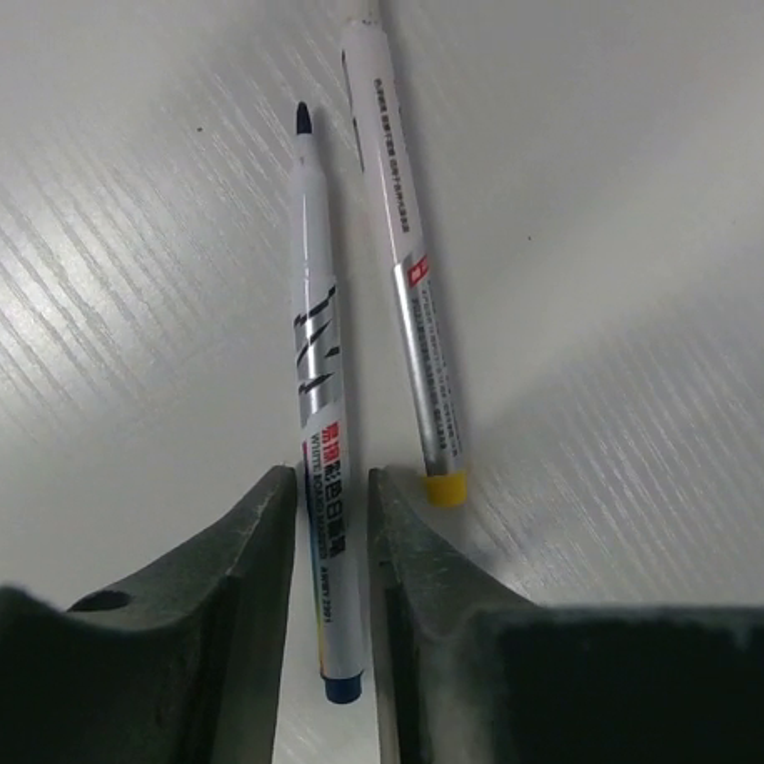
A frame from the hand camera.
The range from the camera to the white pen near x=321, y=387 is 142 mm.
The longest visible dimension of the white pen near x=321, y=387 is 138 mm.
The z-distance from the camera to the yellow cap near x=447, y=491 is 144 mm.
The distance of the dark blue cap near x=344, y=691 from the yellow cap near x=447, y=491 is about 58 mm.
